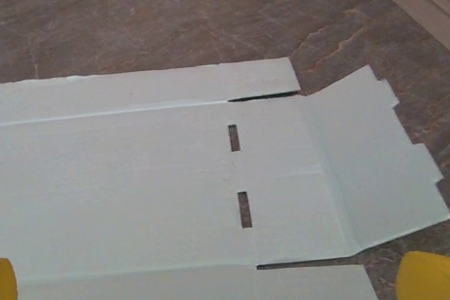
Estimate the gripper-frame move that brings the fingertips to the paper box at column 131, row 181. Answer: 3.8 cm left, 3.9 cm down and 9.8 cm forward
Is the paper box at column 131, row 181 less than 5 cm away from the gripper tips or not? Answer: no
